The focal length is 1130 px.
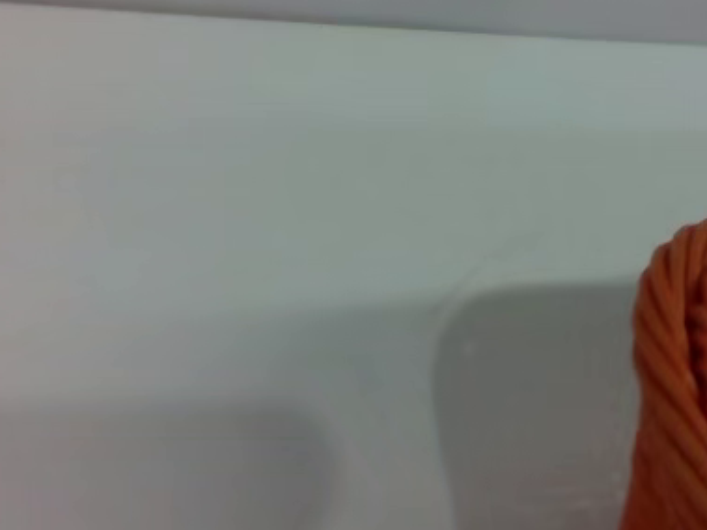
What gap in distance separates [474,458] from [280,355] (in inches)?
2.26

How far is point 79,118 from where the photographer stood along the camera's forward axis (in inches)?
12.95

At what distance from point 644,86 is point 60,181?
0.195 meters

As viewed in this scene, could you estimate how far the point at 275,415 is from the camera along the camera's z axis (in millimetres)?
292

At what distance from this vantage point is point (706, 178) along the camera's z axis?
1.200 ft

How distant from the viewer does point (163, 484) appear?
277 millimetres

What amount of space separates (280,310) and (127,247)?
44 mm

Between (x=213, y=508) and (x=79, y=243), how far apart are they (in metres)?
0.081

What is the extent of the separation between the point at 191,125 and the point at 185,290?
5.5cm

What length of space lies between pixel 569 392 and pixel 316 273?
0.078m

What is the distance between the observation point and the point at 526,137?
35.9 centimetres

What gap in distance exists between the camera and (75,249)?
306 mm

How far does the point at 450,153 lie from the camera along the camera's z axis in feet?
1.143

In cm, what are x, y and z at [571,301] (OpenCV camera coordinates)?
(6.4, 1.1, 32.9)

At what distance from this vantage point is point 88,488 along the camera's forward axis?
27.4 centimetres

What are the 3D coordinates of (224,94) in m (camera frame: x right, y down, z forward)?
(-0.039, -0.051, 0.343)

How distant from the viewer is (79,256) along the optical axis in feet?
1.002

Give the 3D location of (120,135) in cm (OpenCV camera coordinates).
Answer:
(-6.6, -3.7, 32.8)
